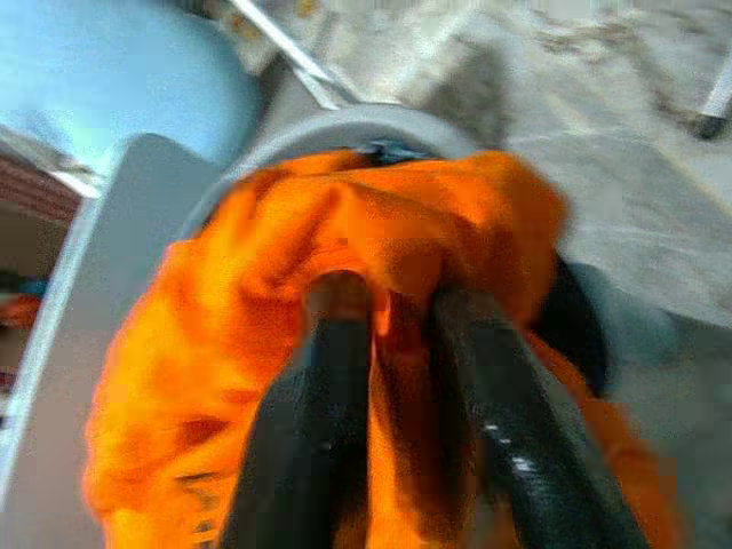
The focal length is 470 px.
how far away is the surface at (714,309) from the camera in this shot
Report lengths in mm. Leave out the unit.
635

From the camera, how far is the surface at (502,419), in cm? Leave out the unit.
6.0

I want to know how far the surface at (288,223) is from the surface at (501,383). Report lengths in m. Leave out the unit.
0.063

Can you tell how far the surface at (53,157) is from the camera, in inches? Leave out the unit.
29.0

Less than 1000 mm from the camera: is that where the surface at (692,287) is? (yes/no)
Yes.

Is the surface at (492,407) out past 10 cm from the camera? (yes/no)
No.

